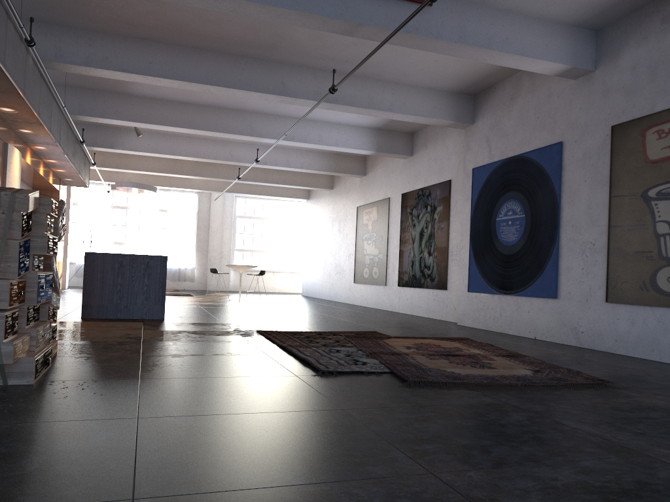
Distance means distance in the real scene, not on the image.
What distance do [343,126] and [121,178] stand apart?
9836mm

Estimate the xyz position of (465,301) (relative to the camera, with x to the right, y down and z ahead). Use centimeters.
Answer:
(181, 64, 992)

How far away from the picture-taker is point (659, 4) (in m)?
6.37

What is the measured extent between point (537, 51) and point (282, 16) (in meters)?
3.08

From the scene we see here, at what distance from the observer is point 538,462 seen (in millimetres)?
2489

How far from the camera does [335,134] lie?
12.1 metres

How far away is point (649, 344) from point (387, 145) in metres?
7.59

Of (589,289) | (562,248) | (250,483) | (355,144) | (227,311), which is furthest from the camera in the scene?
(355,144)

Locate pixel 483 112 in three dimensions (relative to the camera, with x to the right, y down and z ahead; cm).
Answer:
(206, -254, 969)

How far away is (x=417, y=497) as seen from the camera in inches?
79.9

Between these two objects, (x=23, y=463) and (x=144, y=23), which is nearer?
(x=23, y=463)

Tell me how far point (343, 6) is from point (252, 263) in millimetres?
17777

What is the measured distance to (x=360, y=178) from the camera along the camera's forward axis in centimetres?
1588

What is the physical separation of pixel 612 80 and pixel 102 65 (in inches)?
263

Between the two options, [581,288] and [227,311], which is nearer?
[581,288]

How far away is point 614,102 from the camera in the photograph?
22.7 feet

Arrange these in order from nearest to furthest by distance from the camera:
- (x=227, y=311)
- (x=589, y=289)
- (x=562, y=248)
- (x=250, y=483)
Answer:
(x=250, y=483)
(x=589, y=289)
(x=562, y=248)
(x=227, y=311)

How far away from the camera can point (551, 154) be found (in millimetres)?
7949

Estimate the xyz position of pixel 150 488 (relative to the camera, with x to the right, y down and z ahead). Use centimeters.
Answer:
(-73, 78, 201)

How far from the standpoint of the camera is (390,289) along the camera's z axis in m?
13.6

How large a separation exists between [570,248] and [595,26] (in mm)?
2752

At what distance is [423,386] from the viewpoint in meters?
4.13

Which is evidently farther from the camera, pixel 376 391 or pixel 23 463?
pixel 376 391
